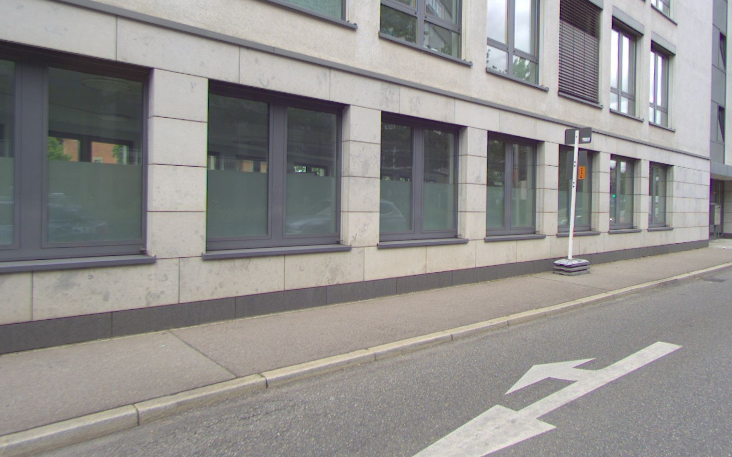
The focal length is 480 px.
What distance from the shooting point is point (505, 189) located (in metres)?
9.68

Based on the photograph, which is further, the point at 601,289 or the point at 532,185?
the point at 532,185

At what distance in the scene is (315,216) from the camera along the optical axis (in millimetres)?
6873

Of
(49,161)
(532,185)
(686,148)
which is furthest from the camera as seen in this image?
(686,148)

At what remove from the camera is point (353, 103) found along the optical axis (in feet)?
22.6

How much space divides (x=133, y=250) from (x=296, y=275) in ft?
6.52

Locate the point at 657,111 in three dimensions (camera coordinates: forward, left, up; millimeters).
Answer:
(14799, -9115, 3520)

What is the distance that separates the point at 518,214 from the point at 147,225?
7340mm

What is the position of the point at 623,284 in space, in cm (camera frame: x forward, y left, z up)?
(908, -485, -101)

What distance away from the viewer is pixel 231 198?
605 centimetres

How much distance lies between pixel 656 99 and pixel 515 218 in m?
8.44

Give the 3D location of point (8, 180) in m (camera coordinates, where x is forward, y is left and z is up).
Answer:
(4.61, 3.39, 0.44)

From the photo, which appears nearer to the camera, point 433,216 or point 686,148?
point 433,216

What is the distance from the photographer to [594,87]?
11.9 m

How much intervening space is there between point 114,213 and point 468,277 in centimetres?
584

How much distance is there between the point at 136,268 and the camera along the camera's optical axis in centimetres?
515

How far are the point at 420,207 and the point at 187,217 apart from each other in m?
4.02

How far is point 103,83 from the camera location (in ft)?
21.3

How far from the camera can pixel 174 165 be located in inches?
211

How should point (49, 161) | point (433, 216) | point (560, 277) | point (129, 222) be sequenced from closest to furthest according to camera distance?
point (49, 161), point (129, 222), point (433, 216), point (560, 277)

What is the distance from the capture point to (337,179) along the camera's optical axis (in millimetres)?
7029

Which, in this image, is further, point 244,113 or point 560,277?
point 560,277

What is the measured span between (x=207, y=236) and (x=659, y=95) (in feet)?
52.8
